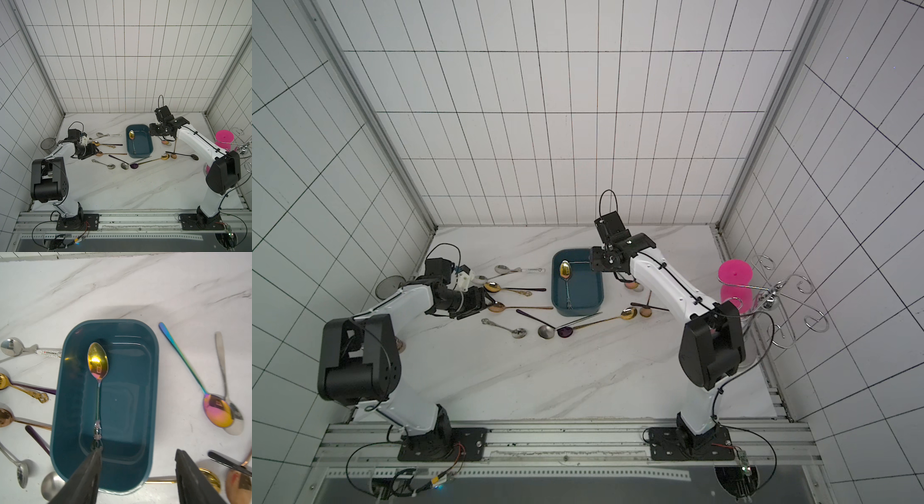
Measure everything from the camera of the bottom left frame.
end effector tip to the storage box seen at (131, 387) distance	7.3 inches
